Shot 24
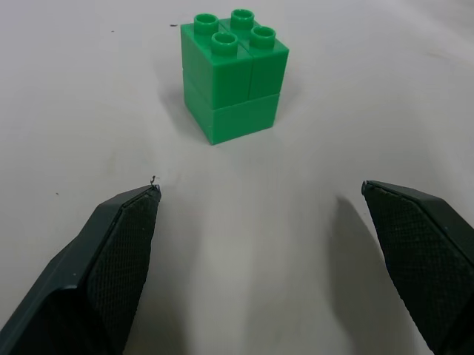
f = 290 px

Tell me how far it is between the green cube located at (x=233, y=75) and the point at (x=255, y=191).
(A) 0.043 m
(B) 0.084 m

(A) 0.043 m

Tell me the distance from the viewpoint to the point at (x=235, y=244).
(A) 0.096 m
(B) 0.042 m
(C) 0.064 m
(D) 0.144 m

(A) 0.096 m

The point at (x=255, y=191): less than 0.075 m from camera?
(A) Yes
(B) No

(B) No

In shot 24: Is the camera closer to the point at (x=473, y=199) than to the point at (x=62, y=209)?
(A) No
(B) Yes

(A) No

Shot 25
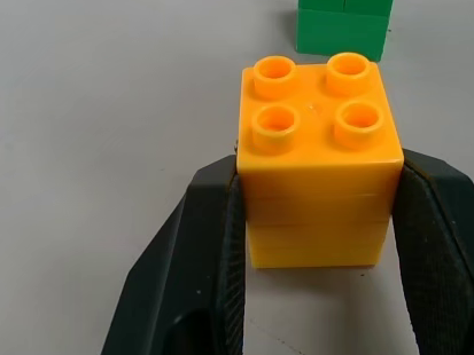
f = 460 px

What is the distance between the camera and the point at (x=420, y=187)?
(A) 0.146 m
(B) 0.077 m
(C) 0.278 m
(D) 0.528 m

(B) 0.077 m

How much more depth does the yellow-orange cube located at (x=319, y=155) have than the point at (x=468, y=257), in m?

0.024 m

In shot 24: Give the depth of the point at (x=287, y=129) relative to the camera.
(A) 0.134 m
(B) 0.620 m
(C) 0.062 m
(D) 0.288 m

(A) 0.134 m

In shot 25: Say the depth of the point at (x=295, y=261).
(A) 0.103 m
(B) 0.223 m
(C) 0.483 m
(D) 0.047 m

(A) 0.103 m

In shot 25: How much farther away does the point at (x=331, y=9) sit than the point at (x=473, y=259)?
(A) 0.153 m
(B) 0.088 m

(B) 0.088 m

